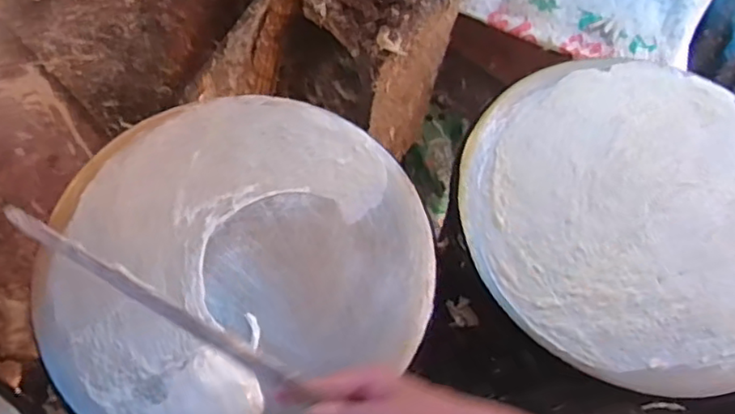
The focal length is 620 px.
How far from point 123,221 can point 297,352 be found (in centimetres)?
21.2

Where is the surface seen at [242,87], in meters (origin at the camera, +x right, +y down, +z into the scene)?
(-0.183, -0.175, 0.907)

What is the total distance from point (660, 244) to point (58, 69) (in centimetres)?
73.4

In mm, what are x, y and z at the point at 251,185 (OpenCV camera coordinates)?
(-118, -22, 626)

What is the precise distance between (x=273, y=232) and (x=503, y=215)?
23.1 cm

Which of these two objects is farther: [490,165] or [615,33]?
[615,33]

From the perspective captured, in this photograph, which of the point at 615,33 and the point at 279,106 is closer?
the point at 279,106

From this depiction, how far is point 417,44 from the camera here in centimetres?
84.9

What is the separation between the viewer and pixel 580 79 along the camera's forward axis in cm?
71.6

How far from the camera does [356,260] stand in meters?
0.589

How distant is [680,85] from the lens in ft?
2.332

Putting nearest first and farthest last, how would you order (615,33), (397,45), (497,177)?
(497,177) < (397,45) < (615,33)

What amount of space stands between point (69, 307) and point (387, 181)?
329mm

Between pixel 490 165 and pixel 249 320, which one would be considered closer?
pixel 249 320

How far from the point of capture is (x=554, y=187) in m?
0.626

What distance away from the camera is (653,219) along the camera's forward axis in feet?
2.008

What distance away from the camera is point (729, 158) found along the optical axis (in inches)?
25.81

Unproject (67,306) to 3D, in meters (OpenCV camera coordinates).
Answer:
(-0.281, 0.093, 0.572)

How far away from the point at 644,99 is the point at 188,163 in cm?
49.9

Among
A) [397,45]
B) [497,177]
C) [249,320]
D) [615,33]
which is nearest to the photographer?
[249,320]

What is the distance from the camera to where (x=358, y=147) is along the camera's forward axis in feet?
2.161

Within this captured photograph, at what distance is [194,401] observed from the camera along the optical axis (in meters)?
0.514

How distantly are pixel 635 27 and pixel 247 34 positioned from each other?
0.569 metres
